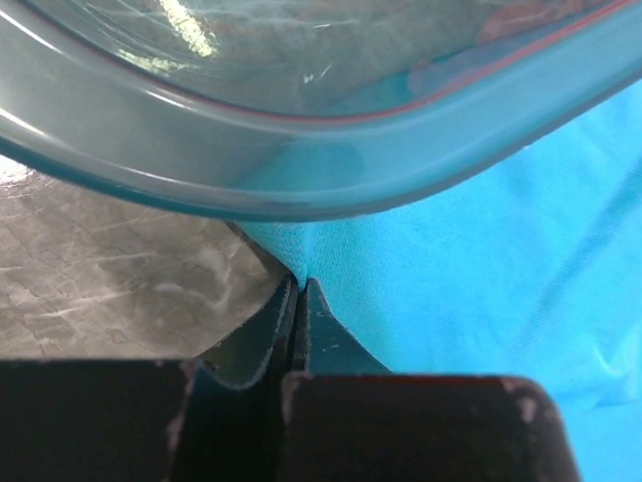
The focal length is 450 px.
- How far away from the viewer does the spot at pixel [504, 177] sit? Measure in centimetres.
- Seen from the camera, the spot at pixel [504, 177] lies at a depth of 18.0 cm.
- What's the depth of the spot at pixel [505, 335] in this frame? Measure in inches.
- From the viewpoint of this photo, the spot at pixel [505, 335] is 8.1 in away.
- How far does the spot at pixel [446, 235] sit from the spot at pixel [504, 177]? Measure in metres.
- A string stretched from the spot at pixel [504, 177] to the spot at pixel [446, 235] would measure 0.034 m.
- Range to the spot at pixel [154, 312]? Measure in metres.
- From the lens, the spot at pixel [154, 312] is about 0.141 m away.
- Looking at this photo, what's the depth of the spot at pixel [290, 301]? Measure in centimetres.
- From the viewpoint of this photo, the spot at pixel [290, 301] is 12.0 cm away.
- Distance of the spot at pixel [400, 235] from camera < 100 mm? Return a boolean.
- false
